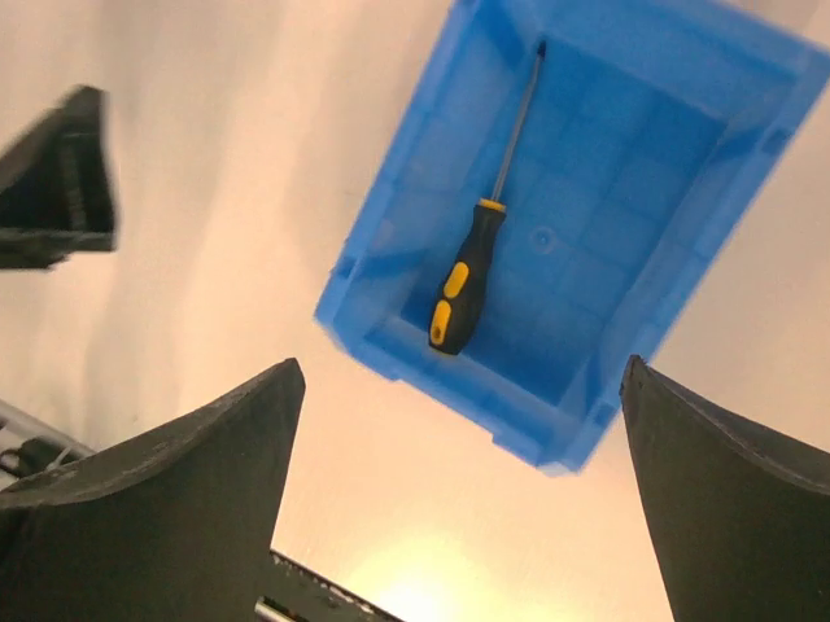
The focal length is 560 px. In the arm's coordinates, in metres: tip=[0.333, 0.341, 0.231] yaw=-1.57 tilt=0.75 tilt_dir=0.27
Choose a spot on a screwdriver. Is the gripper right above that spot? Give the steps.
Screwdriver: pixel (457, 311)
Spot straight below the gripper: (544, 280)
Gap right in the picture ~ -0.051 m
Gap up in the picture ~ -0.019 m
Picture right, in the arm's axes = (cos(yaw), sin(yaw)) = (cos(-1.57), sin(-1.57)) = (0.001, -1.000)
Picture up, in the arm's axes = (-sin(yaw), cos(yaw)) = (1.000, 0.001)
Move = gap right * picture right + gap up * picture up = -0.051 * (0.001, -1.000) + (-0.019) * (1.000, 0.001) = (-0.019, 0.051) m
Goal = tip + move = (0.333, 0.341) + (-0.019, 0.051) = (0.314, 0.392) m
Length of the move = sqrt((-0.019)**2 + 0.051**2) = 0.054 m
Lined up (within 0.02 m)? 0.054 >= 0.02, so no
